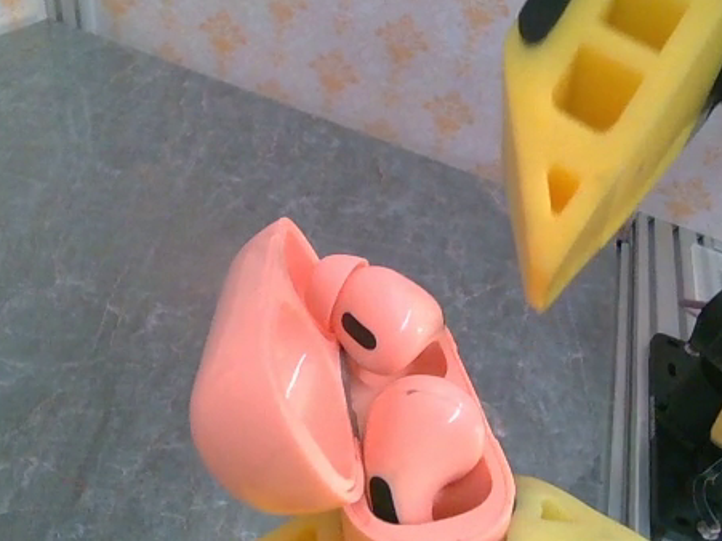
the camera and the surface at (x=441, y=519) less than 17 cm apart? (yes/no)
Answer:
Yes.
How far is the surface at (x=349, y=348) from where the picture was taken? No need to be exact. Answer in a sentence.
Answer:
The distance from the camera to the surface at (x=349, y=348) is 8 cm.
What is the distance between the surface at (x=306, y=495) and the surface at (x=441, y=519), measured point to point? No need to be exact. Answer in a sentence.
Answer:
From the surface at (x=306, y=495) to the surface at (x=441, y=519) it is 2 cm.
